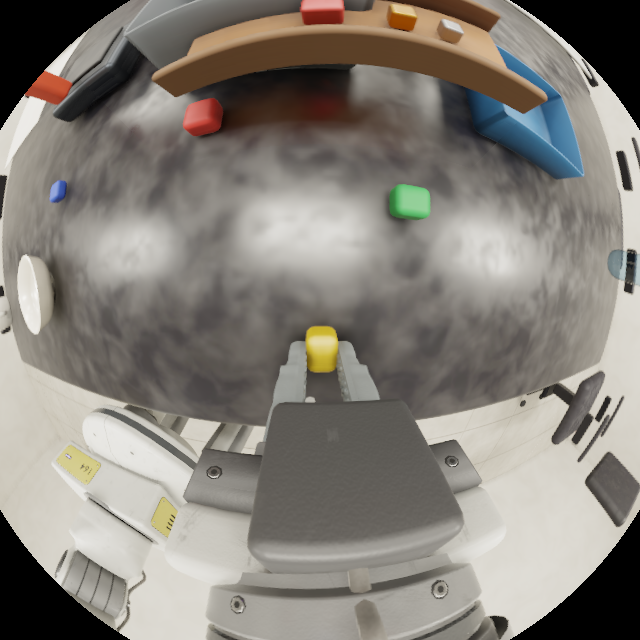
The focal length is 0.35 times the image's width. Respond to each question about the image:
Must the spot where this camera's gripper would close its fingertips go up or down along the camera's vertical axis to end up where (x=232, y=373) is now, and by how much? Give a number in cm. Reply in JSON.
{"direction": "down", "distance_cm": 2.5}

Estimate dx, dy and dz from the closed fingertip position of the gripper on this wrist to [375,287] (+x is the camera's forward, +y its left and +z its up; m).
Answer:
(0.003, -0.042, 0.049)

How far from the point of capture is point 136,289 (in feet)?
0.53

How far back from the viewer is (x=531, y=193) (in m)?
0.14

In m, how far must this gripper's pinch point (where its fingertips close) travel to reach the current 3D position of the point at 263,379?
0.06

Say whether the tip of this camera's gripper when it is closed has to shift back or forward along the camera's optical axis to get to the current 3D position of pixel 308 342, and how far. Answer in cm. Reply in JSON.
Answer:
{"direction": "back", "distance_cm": 1.9}

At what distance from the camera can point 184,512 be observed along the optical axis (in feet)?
0.10

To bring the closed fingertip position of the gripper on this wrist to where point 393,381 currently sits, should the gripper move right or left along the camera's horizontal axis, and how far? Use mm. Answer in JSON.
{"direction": "right", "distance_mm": 68}

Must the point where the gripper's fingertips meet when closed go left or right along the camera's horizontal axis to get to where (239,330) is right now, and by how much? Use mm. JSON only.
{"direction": "left", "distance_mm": 67}

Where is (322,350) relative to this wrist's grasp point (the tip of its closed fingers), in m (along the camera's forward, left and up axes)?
(-0.020, -0.001, 0.003)

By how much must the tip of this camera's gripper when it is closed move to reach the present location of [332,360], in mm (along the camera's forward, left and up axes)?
(-17, -8, -4)

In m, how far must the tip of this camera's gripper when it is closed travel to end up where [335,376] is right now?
0.04

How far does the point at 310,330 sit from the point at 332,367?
0.03 m

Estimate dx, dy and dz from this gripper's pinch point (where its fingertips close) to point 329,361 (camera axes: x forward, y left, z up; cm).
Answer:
(-1.7, -0.6, -0.5)

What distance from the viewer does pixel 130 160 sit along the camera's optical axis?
0.12 meters

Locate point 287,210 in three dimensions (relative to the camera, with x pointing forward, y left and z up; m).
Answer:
(0.150, 0.024, 0.080)

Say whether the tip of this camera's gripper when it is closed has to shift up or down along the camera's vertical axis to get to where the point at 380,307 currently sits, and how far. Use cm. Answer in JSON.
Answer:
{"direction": "up", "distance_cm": 3.4}

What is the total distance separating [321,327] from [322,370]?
32 millimetres

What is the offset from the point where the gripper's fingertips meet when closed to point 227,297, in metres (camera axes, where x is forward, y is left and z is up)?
(0.001, 0.075, 0.041)

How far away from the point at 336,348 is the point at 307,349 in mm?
20
